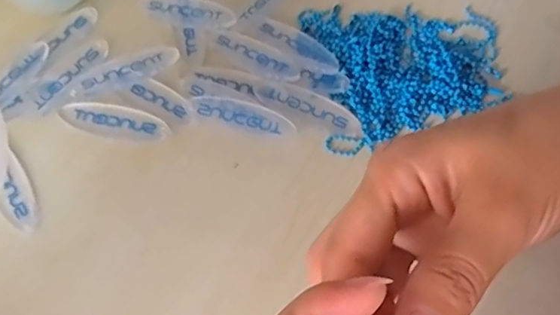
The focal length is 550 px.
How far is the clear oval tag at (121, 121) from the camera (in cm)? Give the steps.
Opposite edges: (57, 112), (170, 130)
Actual span ≈ 5.8 cm
Apparent span = sqrt((170 - 57)^2 + (130 - 112)^2) = 114 px
Depth = focal length * actual span / apparent span = 550 * 5.8 / 114 = 28.0 cm
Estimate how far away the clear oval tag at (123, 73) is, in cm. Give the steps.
Opposite edges: (72, 87), (179, 54)
Actual span ≈ 5.9 cm
Apparent span = sqrt((179 - 72)^2 + (87 - 54)^2) = 112 px
Depth = focal length * actual span / apparent span = 550 * 5.9 / 112 = 29.0 cm
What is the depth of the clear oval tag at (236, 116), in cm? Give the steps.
Opposite edges: (189, 101), (296, 128)
Actual span ≈ 5.5 cm
Apparent span = sqrt((296 - 189)^2 + (128 - 101)^2) = 110 px
Depth = focal length * actual span / apparent span = 550 * 5.5 / 110 = 27.5 cm
